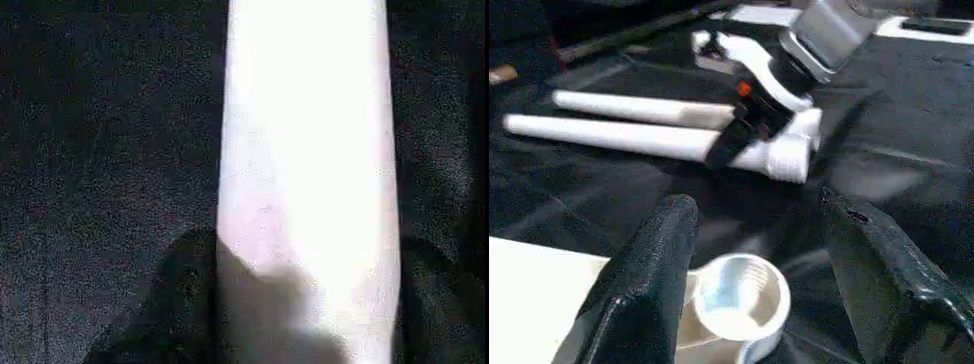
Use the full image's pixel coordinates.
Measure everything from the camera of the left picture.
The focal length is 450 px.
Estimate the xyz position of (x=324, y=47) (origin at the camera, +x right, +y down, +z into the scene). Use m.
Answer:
(0.017, -0.027, 0.093)

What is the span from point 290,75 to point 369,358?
5.6cm

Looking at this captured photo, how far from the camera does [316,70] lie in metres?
0.091

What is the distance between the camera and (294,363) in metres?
0.076

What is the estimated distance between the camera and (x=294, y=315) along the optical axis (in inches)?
3.06

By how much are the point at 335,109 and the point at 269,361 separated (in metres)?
0.049

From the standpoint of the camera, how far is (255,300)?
81 millimetres

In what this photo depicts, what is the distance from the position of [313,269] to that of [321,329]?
1.0cm

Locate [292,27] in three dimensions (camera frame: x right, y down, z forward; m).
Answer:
(0.010, -0.032, 0.094)

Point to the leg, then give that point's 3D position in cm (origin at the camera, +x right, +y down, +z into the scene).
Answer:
(306, 169), at (1.2, -0.2, 8.5)

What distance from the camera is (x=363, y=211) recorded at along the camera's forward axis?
0.083 meters

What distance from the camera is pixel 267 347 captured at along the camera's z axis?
78 millimetres

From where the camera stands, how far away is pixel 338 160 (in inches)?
3.35

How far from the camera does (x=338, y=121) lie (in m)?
0.088
